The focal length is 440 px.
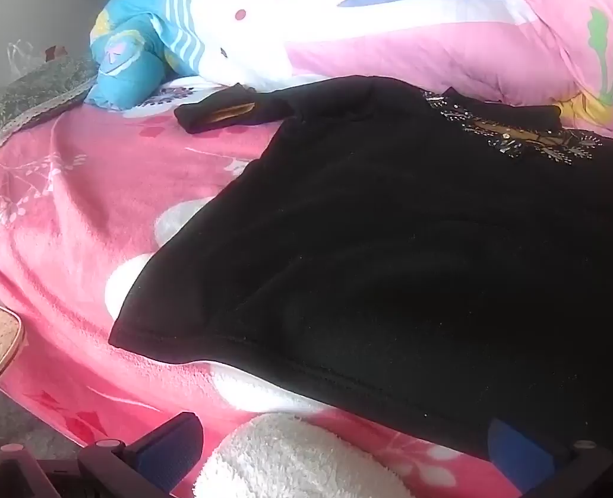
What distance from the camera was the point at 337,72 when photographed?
62.1cm

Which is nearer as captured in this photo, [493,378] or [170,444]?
[170,444]

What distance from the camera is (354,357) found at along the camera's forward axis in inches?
10.19

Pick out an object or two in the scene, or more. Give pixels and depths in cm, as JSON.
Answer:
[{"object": "pink quilt", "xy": [553, 30], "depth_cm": 52.5}, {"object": "grey-green cushion", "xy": [25, 95], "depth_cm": 75.0}, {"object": "pink blanket", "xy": [65, 208], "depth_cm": 40.6}]

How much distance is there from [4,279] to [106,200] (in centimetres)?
13.9

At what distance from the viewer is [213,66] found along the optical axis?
0.717 m

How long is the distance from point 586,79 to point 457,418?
556mm

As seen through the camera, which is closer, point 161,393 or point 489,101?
point 161,393

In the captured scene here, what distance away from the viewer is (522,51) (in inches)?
20.87

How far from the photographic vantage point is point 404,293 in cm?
27.6

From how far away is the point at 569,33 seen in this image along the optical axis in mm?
502

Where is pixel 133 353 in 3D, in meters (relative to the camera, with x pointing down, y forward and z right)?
(0.076, 0.311, -0.133)

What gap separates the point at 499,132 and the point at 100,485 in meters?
0.566

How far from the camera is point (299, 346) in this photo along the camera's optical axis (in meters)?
0.266

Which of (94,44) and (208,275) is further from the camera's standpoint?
(94,44)

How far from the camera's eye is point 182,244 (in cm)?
33.9

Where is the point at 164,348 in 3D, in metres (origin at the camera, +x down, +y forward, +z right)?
(0.065, 0.283, -0.097)

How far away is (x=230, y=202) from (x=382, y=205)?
0.430 feet
